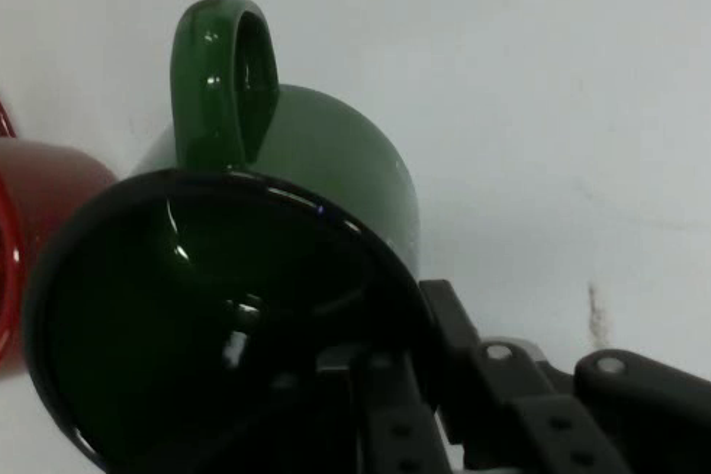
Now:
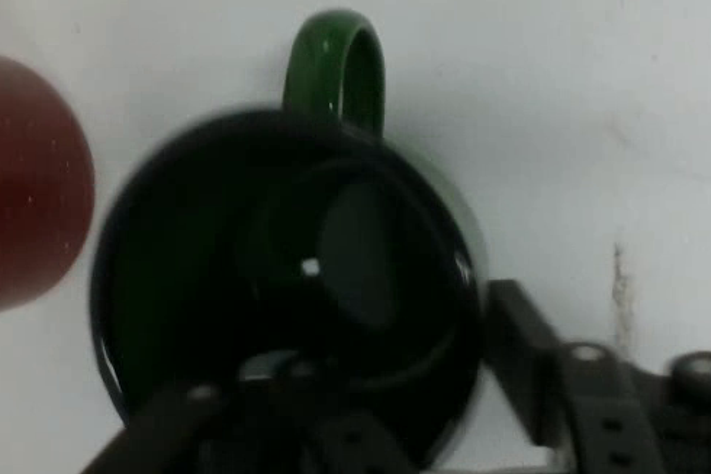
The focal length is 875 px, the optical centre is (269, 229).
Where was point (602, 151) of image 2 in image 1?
[572, 207]
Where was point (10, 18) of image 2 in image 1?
[72, 115]
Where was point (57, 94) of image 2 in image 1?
[112, 176]
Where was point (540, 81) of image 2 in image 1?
[517, 152]
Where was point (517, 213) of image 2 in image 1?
[505, 261]
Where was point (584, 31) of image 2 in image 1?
[550, 110]
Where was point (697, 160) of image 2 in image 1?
[650, 211]
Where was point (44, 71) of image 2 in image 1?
[100, 158]
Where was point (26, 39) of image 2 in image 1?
[85, 132]
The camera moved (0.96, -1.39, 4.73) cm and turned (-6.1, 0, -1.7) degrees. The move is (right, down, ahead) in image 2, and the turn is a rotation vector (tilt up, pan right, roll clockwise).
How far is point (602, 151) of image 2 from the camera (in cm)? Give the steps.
Match in image 1: (572, 207)
Lens distortion: small
Corrected for the turn = (572, 207) rotated by (6.1, 0, 1.7) degrees = (576, 122)
Disparity in y = 122 - 151 = -29 px
Pixels from centre = 122 - 229 = -107 px
Depth = (focal length * move down - pixels from centre * move ahead) / disparity = (875 * (-1.39) - (-107) * 4.73) / (-29) = (-1216.25 - (-506.11)) / (-29) = -710.14 / (-29) = 24.5 cm
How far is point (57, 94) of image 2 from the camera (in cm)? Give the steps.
Match in image 1: (112, 176)
Lens distortion: small
Corrected for the turn = (112, 176) rotated by (6.1, 0, 1.7) degrees = (113, 77)
Disparity in x = 113 - 57 = 56 px
Pixels from centre = 113 - 269 = -156 px
Depth = (focal length * move right - pixels from centre * move ahead) / disparity = (875 * 0.96 - (-156) * 4.73) / 56 = (840 - (-737.88)) / 56 = 1577.88 / 56 = 28.2 cm
